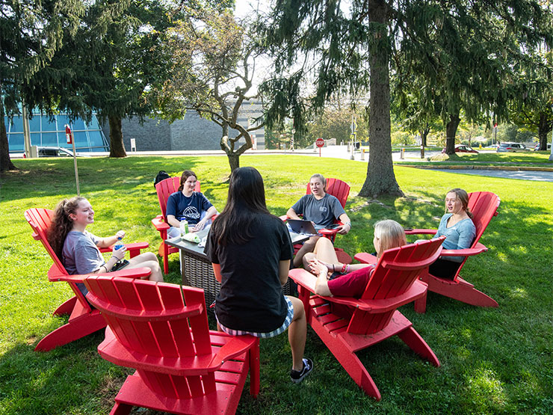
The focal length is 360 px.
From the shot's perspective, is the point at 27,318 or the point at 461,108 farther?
the point at 461,108

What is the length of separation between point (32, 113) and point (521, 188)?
17557mm

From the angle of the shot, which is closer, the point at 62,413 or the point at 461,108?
the point at 62,413

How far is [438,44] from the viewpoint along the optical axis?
290 inches

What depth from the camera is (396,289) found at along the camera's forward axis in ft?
7.98

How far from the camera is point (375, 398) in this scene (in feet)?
7.64

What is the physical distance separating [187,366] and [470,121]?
7904 millimetres

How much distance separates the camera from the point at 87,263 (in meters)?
2.84

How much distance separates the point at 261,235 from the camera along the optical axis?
201 cm

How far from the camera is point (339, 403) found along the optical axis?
7.58 ft

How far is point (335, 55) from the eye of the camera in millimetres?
7180

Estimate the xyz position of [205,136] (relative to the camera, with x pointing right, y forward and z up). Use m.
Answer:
(-8.43, 42.41, 8.48)

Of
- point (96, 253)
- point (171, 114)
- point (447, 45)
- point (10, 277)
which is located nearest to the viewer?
point (96, 253)

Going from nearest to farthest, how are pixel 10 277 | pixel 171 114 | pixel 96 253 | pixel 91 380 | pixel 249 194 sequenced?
pixel 249 194, pixel 91 380, pixel 96 253, pixel 10 277, pixel 171 114

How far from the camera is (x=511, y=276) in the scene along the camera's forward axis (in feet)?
14.0

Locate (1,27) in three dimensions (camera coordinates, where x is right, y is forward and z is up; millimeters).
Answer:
(-8548, 11023, 5590)

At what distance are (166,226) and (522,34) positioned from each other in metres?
8.25

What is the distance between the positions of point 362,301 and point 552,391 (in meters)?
1.43

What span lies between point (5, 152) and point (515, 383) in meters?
16.0

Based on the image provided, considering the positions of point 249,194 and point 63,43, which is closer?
point 249,194

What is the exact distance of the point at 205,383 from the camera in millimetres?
1924

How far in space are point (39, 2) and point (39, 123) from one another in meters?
26.9

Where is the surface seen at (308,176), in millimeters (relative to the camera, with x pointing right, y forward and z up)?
(1145, 12805, 1132)
